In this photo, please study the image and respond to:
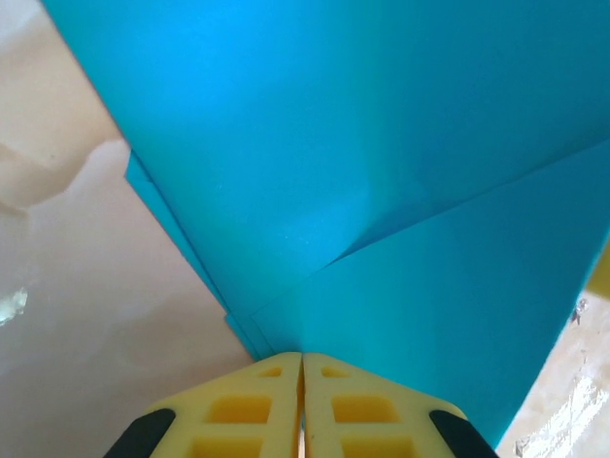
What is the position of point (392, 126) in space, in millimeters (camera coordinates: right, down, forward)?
(24, -28, 105)

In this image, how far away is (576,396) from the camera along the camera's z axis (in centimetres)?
14.3

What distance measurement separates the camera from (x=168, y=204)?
0.265 ft

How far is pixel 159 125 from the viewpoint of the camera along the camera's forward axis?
0.08 metres

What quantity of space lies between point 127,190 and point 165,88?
0.02 metres

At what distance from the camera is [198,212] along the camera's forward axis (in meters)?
0.08

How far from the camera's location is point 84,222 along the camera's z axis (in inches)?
2.92

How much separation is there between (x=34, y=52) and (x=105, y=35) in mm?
13

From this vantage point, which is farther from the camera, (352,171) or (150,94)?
(352,171)

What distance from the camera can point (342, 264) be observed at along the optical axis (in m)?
0.10

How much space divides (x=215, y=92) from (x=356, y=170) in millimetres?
40

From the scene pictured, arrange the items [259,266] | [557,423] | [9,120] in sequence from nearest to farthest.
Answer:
[9,120], [259,266], [557,423]

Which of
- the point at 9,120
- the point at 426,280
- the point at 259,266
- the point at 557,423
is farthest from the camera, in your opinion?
the point at 557,423

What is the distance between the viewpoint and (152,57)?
0.08 m

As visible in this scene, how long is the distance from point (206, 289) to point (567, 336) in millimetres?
133

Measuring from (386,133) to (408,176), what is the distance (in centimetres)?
1.4

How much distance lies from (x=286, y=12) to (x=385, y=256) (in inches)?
2.57

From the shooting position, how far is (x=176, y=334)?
8.2 centimetres

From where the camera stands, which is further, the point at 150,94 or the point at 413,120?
the point at 413,120

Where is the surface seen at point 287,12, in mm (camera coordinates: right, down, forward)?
(-4, -51, 89)

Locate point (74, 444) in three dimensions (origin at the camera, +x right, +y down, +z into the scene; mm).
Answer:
(-46, 43, 74)

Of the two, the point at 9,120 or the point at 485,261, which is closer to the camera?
the point at 9,120

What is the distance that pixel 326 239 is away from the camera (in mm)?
96
